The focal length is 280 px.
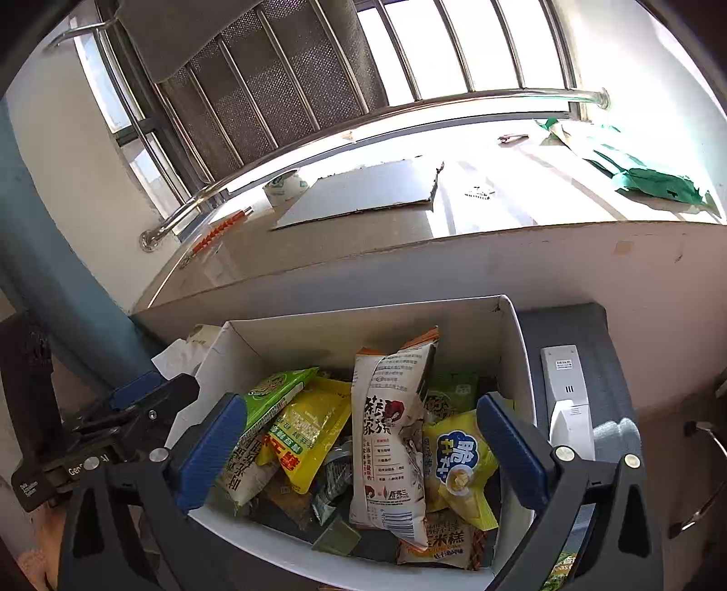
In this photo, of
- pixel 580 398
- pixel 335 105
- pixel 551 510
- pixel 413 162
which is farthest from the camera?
pixel 335 105

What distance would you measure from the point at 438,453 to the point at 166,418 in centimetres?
18.3

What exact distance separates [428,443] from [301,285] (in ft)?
0.776

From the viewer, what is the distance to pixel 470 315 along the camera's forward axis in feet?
0.676

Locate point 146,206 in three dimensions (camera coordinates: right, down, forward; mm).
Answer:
(-613, -315, 595)

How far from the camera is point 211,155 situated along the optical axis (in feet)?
2.140

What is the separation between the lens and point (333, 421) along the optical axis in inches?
9.50

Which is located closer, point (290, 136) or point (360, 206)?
point (360, 206)

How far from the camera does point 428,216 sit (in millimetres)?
305

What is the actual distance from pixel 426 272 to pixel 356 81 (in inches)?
20.65

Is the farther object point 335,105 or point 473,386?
point 335,105

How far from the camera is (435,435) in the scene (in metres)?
0.190

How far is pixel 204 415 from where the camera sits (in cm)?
24.6

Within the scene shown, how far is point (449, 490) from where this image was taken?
6.29 inches

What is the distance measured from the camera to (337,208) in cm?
39.9

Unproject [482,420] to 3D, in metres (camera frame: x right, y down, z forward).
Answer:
(0.049, 0.041, 0.096)

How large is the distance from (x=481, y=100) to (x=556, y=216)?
42.9 centimetres

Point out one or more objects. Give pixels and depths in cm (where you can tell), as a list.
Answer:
- white rice-snack bag (390,436): 17.2 cm
- grey table (609,345)
- white cardboard box (513,336): 17.8 cm
- white remote (567,400): 19.8 cm
